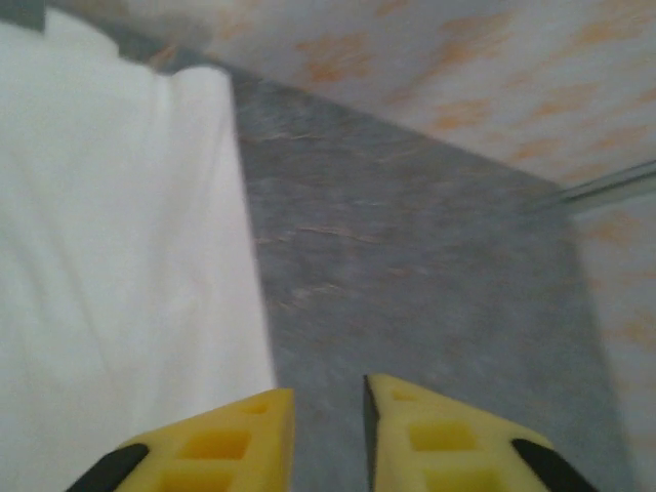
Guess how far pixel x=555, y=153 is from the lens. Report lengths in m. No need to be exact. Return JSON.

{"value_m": 0.46}

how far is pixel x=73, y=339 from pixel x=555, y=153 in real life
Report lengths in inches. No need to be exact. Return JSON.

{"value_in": 20}

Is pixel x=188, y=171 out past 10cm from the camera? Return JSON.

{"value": true}

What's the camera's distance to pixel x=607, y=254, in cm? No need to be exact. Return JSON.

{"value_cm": 57}

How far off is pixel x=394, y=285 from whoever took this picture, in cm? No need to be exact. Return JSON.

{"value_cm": 31}

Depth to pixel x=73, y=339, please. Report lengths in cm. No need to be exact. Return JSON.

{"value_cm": 17}

